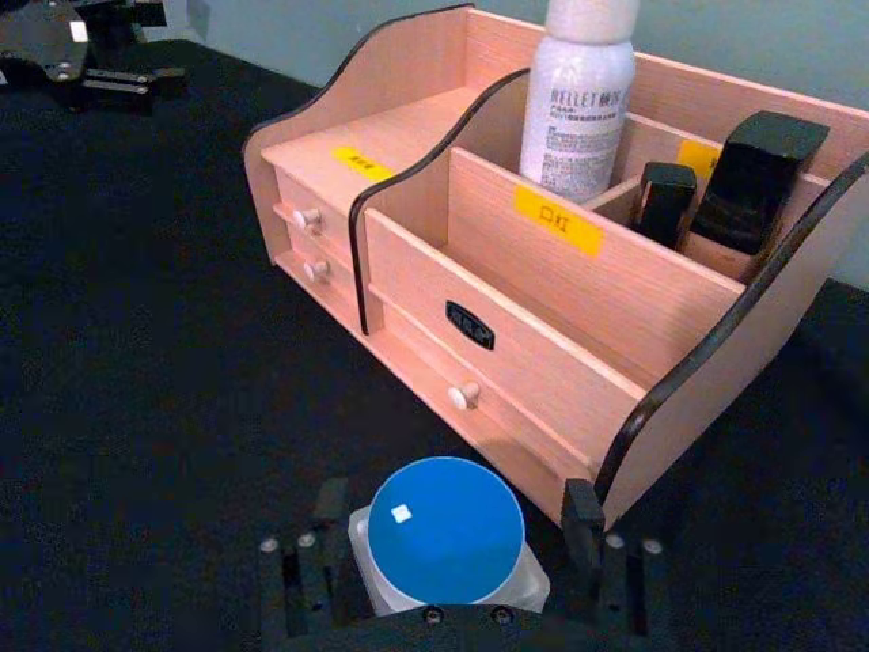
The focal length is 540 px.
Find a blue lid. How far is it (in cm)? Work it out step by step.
Pixel: (444, 522)
Endpoints: (368, 531), (523, 531)
Apparent size = 523 − 368 = 155 px
True size ≈ 5.1 cm
Depth = focal length × true size / apparent size = 540 × 5.1 / 155 = 17.8 cm
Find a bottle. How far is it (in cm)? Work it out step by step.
Pixel: (584, 68)
Endpoints: (529, 85), (627, 105)
Apparent size = √((627 − 529)² + (105 − 85)²) = 100 px
True size ≈ 4.2 cm
Depth = focal length × true size / apparent size = 540 × 4.2 / 100 = 22.7 cm
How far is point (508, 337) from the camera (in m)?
0.215
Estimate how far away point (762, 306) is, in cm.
19.2
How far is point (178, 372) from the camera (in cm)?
30.7
